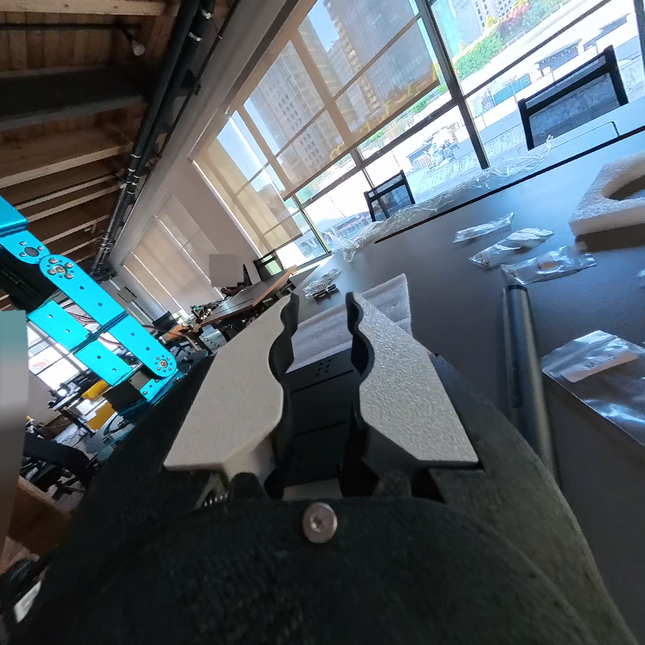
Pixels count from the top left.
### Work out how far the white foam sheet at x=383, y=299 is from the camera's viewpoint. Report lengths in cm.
Its depth is about 35.1 cm.

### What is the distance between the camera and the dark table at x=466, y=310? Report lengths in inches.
Somewhere near 9.6 in.

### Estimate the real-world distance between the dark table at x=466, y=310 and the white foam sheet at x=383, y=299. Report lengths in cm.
Estimated: 11.9 cm.

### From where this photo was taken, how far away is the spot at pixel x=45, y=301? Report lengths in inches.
9.5 in from the camera.

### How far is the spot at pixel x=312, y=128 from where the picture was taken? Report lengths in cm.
Looks like 366.5 cm.

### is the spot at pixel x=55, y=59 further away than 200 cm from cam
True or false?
true

